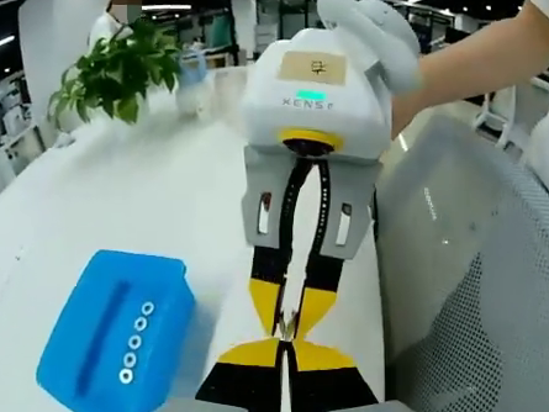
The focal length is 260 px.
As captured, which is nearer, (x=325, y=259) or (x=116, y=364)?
(x=325, y=259)

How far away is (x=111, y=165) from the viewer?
52.2 cm

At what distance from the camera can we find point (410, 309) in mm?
221

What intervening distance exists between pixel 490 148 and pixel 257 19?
602.4 centimetres

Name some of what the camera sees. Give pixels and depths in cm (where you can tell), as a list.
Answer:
- mesh office chair [496, 300]
- container [95, 365]: 17.8 cm

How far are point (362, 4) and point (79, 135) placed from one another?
1.12m

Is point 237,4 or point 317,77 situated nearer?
point 317,77

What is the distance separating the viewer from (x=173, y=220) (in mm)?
354

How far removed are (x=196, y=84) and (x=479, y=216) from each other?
722 millimetres

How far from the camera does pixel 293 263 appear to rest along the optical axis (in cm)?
28.2

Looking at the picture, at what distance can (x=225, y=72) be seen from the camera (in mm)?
552

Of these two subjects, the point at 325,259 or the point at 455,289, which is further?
the point at 455,289

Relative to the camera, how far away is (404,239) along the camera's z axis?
275mm

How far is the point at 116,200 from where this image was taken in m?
0.41

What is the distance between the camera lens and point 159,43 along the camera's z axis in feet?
1.72

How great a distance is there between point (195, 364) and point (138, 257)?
116 millimetres

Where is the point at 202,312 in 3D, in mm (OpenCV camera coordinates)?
(-72, 105, 237)

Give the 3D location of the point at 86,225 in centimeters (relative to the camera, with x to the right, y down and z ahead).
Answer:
(-31.9, 3.0, 35.9)
